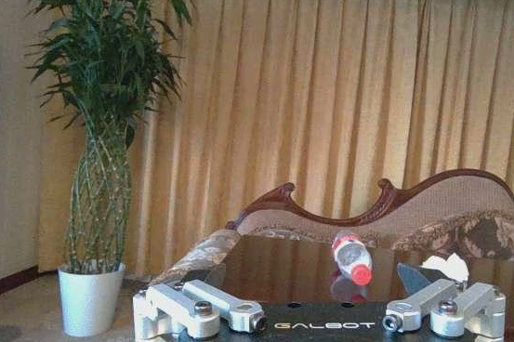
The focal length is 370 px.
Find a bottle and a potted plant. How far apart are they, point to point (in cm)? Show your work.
Bottle: at (351, 256), depth ~ 66.4 cm
Potted plant: at (112, 69), depth ~ 187.8 cm
Difference in the image plane ~ 127.4 cm
Depth difference = 187.8 - 66.4 = 121.4 cm
Total distance = sqrt(difference in the image plane**2 + depth difference**2) = sqrt(127.4**2 + 121.4**2) = 176.0 cm
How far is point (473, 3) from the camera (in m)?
2.650
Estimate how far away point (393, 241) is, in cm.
198.4
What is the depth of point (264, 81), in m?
2.637
